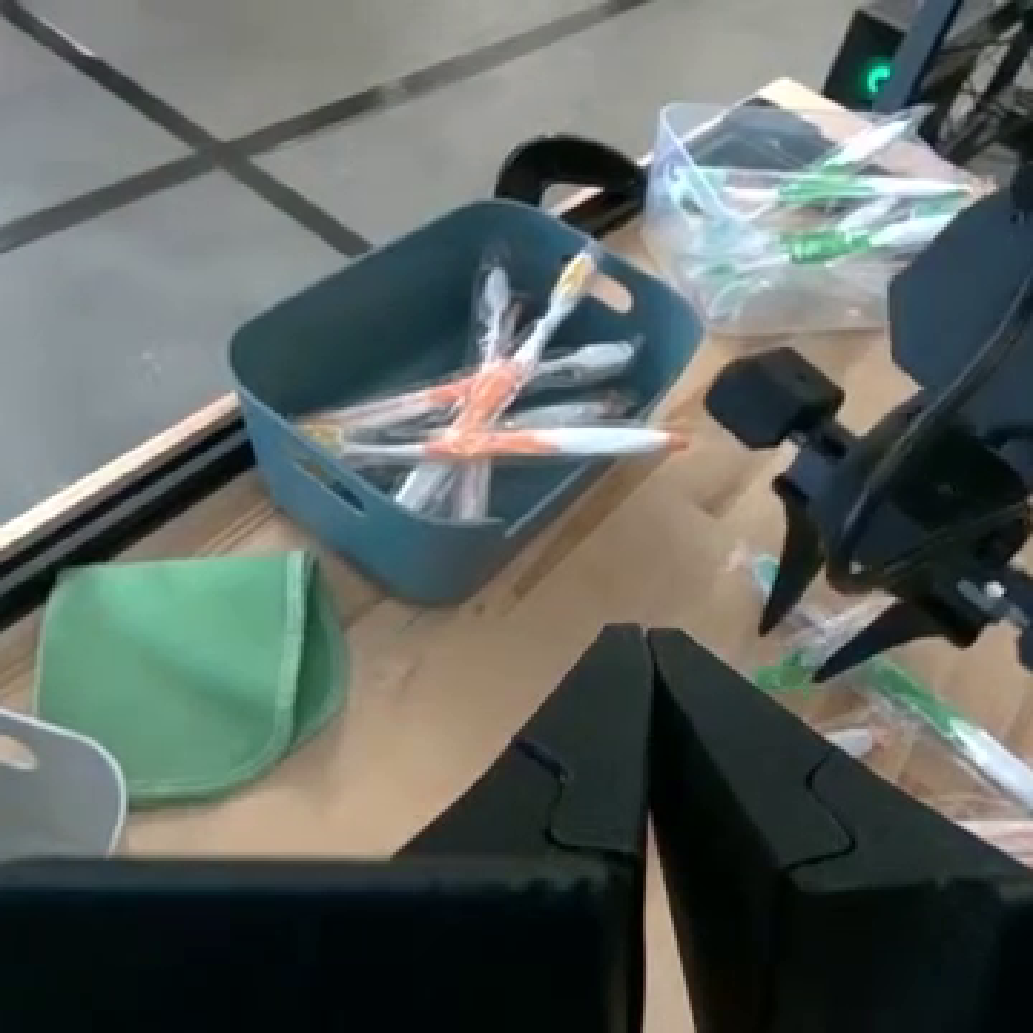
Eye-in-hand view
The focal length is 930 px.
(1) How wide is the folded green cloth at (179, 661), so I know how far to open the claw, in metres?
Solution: roughly 0.114 metres
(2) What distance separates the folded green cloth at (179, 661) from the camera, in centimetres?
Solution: roughly 35.5 centimetres
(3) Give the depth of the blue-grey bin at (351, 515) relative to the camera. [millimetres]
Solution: roughly 375 millimetres
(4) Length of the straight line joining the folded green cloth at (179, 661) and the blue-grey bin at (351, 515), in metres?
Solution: roughly 0.086 metres
